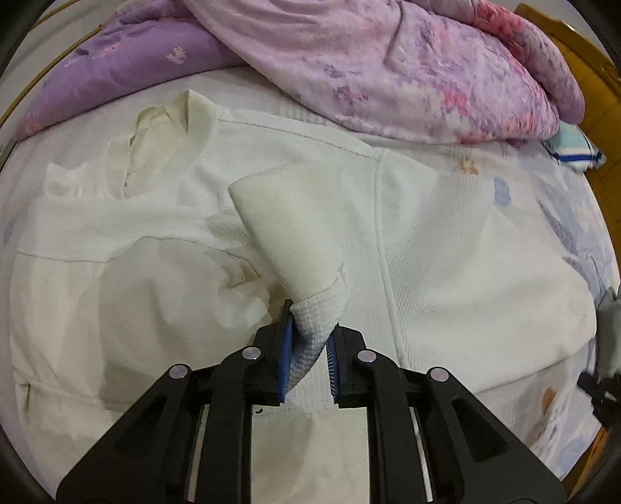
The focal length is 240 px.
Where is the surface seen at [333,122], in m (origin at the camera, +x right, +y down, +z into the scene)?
(0.030, -0.161, 0.271)

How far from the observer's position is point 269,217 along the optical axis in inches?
3.76

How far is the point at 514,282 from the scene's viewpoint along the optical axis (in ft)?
0.74

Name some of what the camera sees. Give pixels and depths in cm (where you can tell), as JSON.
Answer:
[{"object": "bed", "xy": [550, 216]}, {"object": "purple quilt", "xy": [408, 65], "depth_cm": 26.1}, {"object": "white garment", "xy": [446, 271], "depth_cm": 21.1}]

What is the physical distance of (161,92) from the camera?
25.7 centimetres

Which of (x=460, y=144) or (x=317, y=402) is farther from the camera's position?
(x=460, y=144)

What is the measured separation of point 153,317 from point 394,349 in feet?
0.61

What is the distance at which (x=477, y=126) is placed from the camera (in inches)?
10.68

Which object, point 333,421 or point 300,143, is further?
point 300,143

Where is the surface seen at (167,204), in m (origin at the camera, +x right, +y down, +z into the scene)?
(-0.131, -0.042, 0.188)

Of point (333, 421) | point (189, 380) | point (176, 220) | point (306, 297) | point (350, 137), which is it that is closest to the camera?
point (189, 380)

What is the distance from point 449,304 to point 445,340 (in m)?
0.04

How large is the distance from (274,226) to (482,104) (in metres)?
0.40

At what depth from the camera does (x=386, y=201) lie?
228mm

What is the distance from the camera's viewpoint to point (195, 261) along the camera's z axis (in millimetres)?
171

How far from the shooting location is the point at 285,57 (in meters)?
0.27

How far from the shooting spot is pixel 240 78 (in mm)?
283

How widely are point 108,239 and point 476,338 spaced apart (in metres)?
0.37
